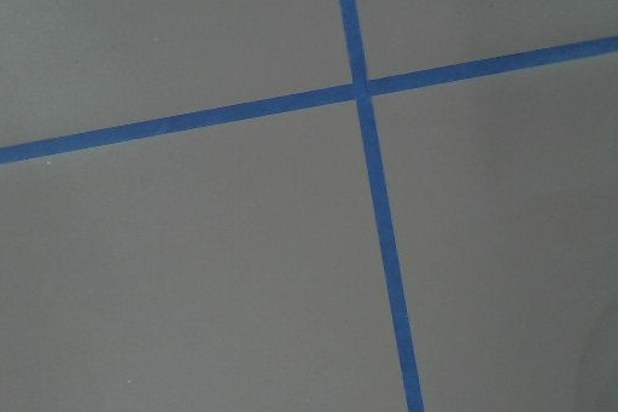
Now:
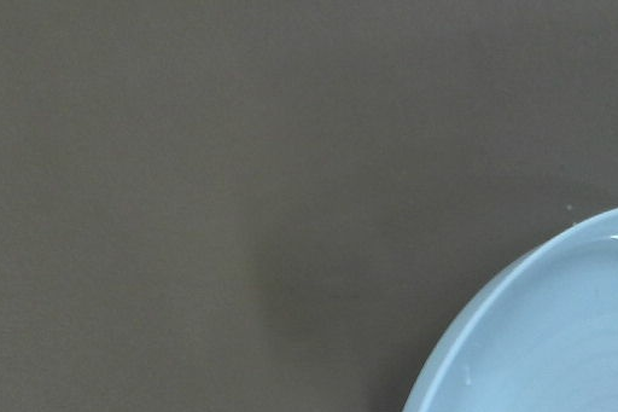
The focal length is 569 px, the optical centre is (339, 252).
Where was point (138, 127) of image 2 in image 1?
[545, 215]
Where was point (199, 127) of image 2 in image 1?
[572, 214]
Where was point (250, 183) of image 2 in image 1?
[594, 240]
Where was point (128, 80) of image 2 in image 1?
[542, 194]
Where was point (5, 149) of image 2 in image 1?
[491, 224]
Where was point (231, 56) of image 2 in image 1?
[588, 181]
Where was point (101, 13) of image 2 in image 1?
[533, 166]
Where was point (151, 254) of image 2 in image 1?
[548, 271]
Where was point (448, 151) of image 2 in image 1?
out of view
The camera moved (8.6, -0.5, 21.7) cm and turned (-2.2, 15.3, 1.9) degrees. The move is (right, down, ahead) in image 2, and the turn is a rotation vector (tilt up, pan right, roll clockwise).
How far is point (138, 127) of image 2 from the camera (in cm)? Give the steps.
In image 1: (545, 215)
Lens distortion: small
Without the rotation = (545, 215) rotated by (2.2, -15.3, -1.9) degrees = (384, 192)
Disparity in x = 384 - 138 = 246 px
Pixels from centre = 384 - 339 = 45 px
Depth = (focal length × move right - pixels from centre × move ahead) / disparity = (569 × 8.6 - 45 × 21.7) / 246 = (4893.4 - 976.5) / 246 = 3916.9 / 246 = 15.9 cm
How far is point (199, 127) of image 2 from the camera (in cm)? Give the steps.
In image 1: (572, 214)
Lens distortion: small
Without the rotation = (572, 214) rotated by (2.2, -15.3, -1.9) degrees = (407, 190)
Disparity in x = 407 - 199 = 208 px
Pixels from centre = 407 - 339 = 68 px
Depth = (focal length × move right - pixels from centre × move ahead) / disparity = (569 × 8.6 - 68 × 21.7) / 208 = (4893.4 - 1475.6) / 208 = 3417.8 / 208 = 16.4 cm
